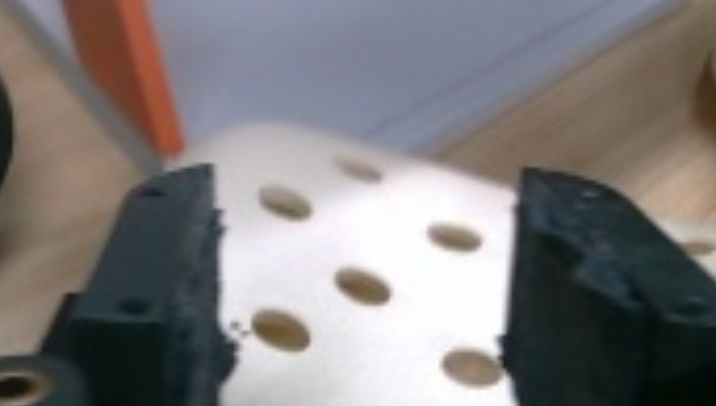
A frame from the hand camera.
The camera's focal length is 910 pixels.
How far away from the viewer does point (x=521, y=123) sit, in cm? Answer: roughly 28.7 centimetres
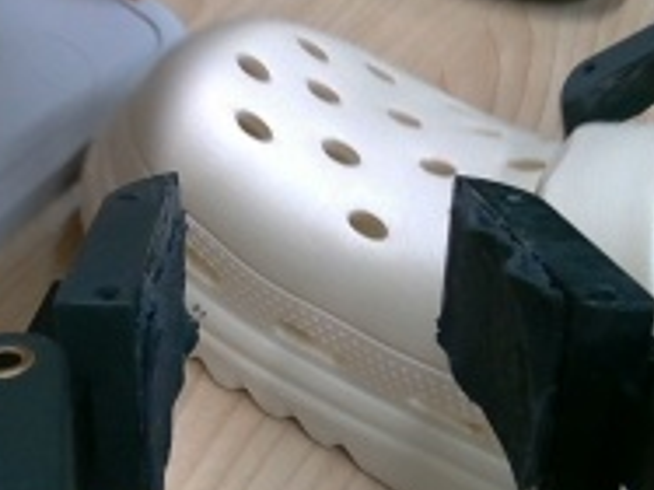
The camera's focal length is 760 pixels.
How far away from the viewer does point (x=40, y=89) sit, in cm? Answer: roughly 23.0 centimetres
